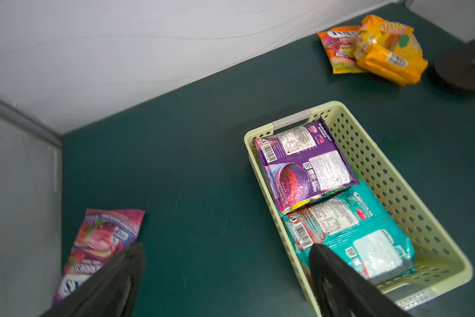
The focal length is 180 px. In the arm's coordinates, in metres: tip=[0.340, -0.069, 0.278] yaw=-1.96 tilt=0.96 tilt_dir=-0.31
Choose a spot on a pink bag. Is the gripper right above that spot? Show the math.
Pink bag: pixel (104, 233)
Spot straight below the gripper: (241, 253)
Offset right in the image ≈ -0.266 m
Offset up in the image ≈ 0.031 m
Image right, in the arm's axes = (cos(yaw), sin(yaw)) = (cos(-1.96), sin(-1.96)) = (-0.379, -0.925)
Image up, in the arm's axes = (-sin(yaw), cos(yaw)) = (0.925, -0.379)
Move = offset right × image right + offset up × image up = -0.266 × (-0.379, -0.925) + 0.031 × (0.925, -0.379) = (0.129, 0.234) m
Goal = tip + move = (0.340, -0.069) + (0.129, 0.234) = (0.469, 0.165) m
Distance to move = √(0.129² + 0.234²) = 0.267 m
Lined up (within 0.02 m)? 0.267 ≥ 0.02, so no
